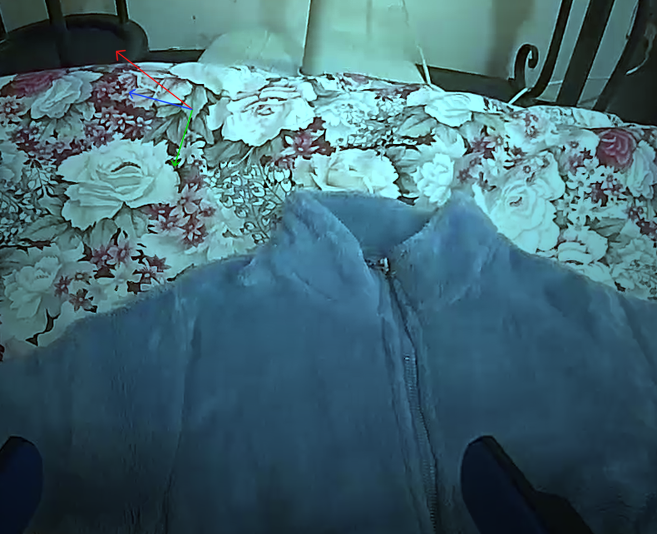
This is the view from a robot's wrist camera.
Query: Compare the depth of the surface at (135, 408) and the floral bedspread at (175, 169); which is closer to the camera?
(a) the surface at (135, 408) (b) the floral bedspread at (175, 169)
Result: a
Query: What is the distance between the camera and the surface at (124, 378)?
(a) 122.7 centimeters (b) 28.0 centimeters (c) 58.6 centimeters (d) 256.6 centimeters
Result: b
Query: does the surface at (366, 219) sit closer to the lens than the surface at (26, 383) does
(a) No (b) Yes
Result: a
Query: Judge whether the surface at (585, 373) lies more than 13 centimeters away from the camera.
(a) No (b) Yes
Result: b
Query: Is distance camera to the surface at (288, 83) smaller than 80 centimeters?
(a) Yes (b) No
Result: a
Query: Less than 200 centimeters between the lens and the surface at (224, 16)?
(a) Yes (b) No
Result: a
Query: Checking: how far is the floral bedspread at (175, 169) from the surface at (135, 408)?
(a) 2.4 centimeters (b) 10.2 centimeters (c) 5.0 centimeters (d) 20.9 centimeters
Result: d
